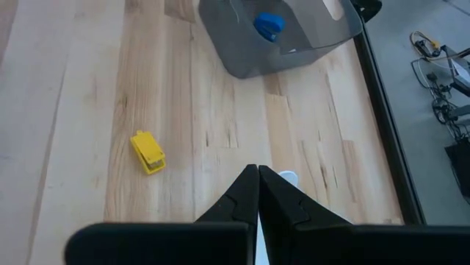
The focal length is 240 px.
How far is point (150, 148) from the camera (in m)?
0.212
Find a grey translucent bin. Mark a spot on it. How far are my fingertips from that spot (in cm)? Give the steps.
Where the fingertips would meet: at (257, 174), depth ≈ 10.9 cm
Grey translucent bin: at (316, 32), depth ≈ 37.8 cm
Ahead = object depth - fingertip depth = 37.8 - 10.9 = 26.9 cm
Right of the fingertips ≈ 11.9 cm
Down from the fingertips ≈ -17.9 cm
Straight-line distance = √(ahead² + right² + down²) = √(26.9² + 11.9² + (-17.9)²) = 34.4 cm
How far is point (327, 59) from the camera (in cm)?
40.5
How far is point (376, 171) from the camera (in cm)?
36.6
